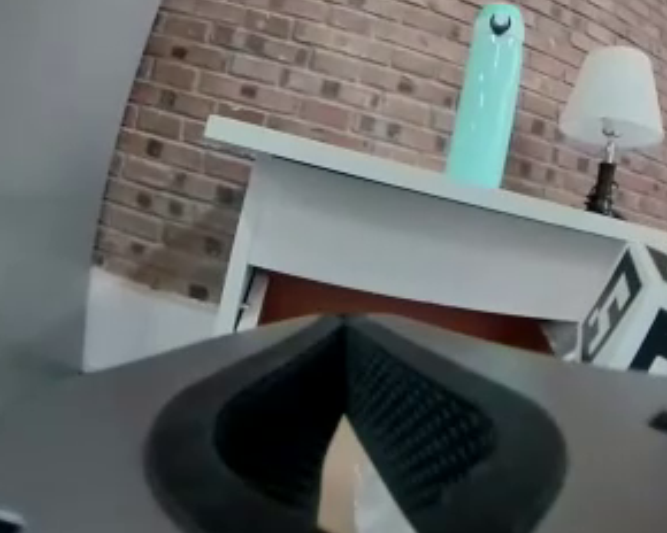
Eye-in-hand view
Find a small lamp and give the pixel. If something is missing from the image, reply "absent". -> (612, 106)
